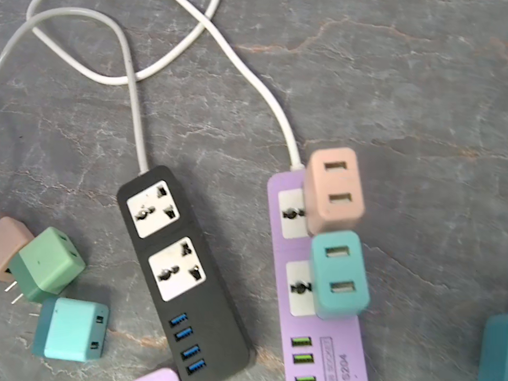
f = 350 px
Input: A tool is carried from the black power strip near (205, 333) straight over to the teal plug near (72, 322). Does it head right or left in the picture?
Output: Left
Input: Would a small pan to the left move the teal plug closer to the edge of the picture?
Output: No
